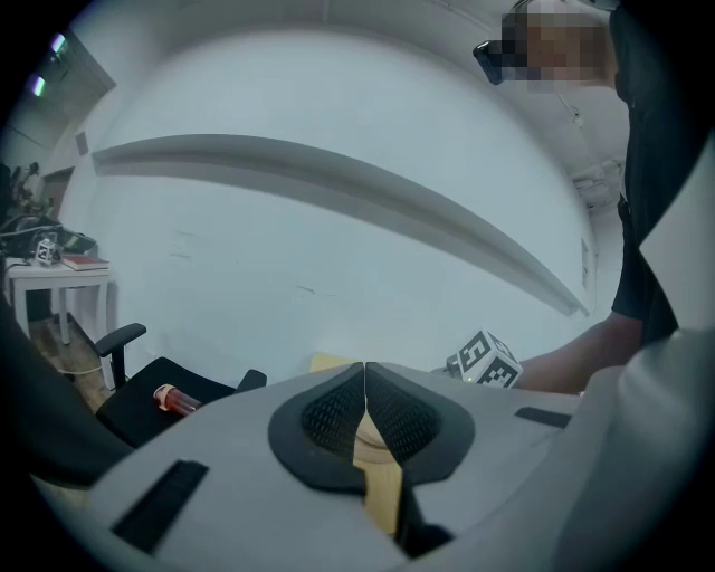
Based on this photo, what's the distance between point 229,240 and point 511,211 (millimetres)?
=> About 1347 mm.
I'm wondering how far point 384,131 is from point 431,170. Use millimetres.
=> About 248 mm.
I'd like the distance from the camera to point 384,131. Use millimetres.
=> About 536 mm.
